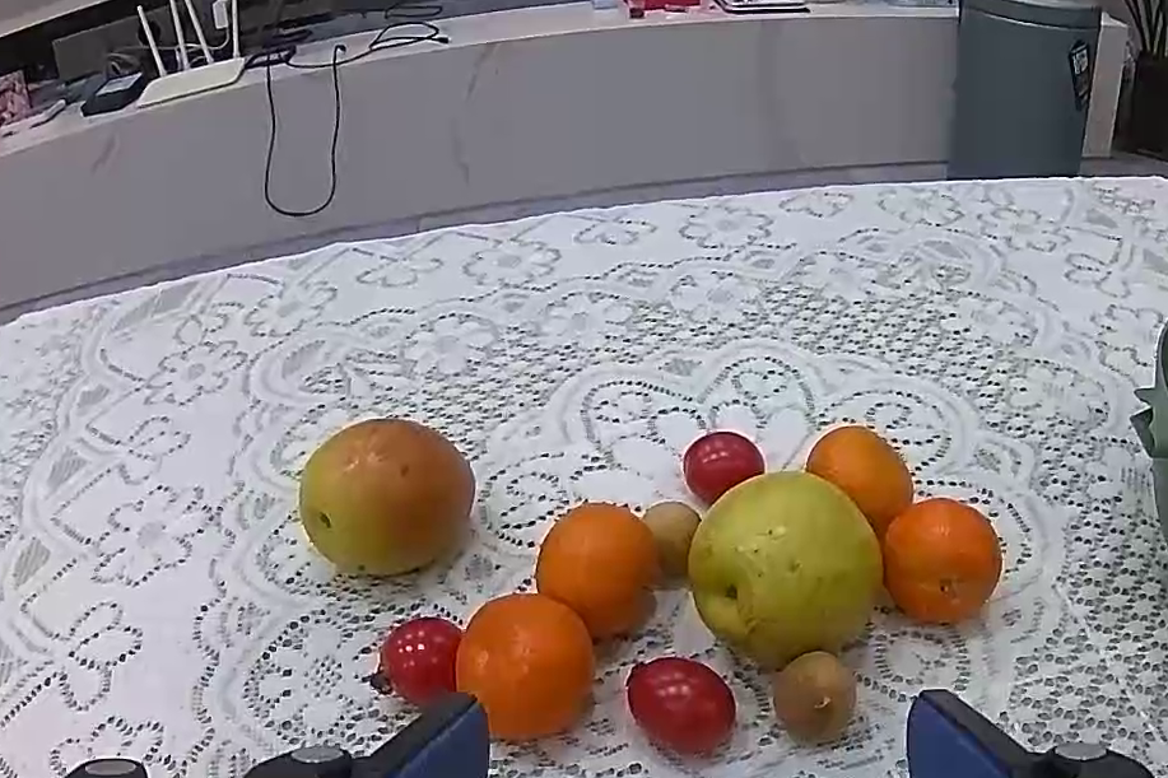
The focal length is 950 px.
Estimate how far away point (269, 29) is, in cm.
150.4
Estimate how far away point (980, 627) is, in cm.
33.5
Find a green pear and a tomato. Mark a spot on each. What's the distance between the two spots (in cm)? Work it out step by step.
Green pear: at (787, 560), depth: about 29.0 cm
Tomato: at (680, 704), depth: about 28.6 cm
Difference in the image plane: about 5.5 cm
Depth difference = 29.0 - 28.6 = 0.4 cm
Straight-line distance = sqrt(difference in the image plane^2 + depth difference^2) = sqrt(5.5^2 + 0.4^2) = 5.5 cm
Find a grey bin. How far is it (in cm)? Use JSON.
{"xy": [1027, 38], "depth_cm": 137.8}
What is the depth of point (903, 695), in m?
0.312
